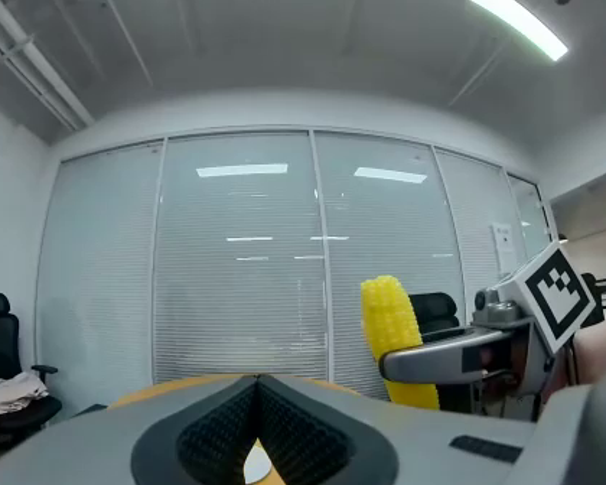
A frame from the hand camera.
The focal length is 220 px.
In this picture, how far from the camera is the point at (84, 272)? Tell me briefly. -> 984 millimetres.
Could you work out the distance between the point at (137, 342) and the point at (140, 341)? Tell me briefly. -> Just about 24 millimetres.
quick check: the point at (224, 152) or the point at (127, 305) closer to cam? Answer in a sentence. -> The point at (127, 305) sits closer.
Depth to the point at (208, 117), please. Tell me briefly. -> Around 1444 millimetres.
What depth would a depth sensor at the camera report for the point at (279, 205)? Answer in a sentence. -> That's 1347 millimetres.
